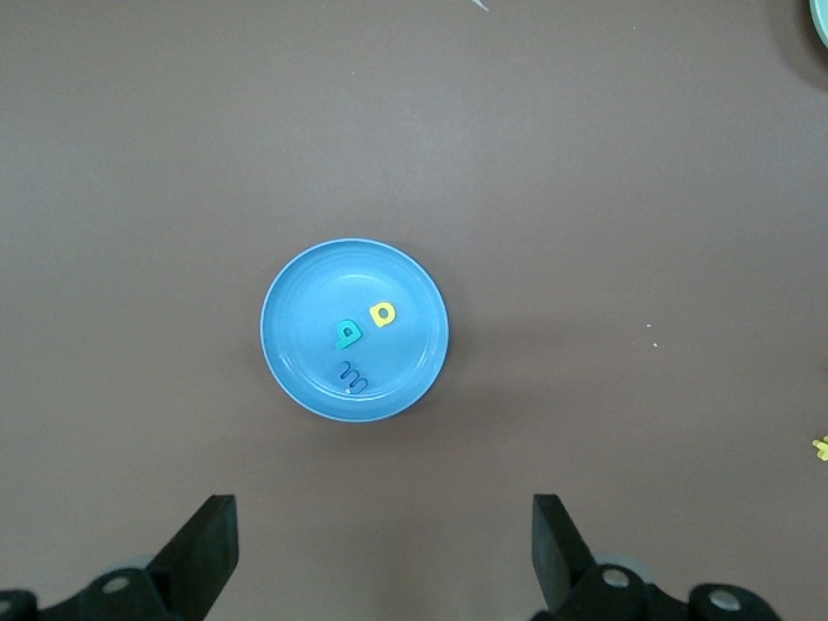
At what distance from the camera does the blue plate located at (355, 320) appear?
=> 54.3 cm
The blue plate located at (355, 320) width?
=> 19.7 cm
